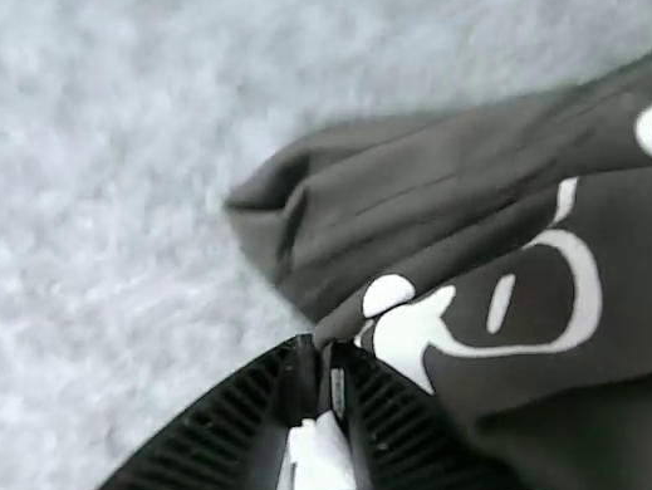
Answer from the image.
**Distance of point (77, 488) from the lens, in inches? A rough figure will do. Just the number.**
6

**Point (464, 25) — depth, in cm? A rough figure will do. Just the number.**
10

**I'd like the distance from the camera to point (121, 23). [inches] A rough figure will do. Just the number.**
4

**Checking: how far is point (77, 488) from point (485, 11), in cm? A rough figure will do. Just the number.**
16

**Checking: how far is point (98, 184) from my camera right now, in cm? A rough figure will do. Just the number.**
12

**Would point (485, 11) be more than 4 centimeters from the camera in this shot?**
Yes

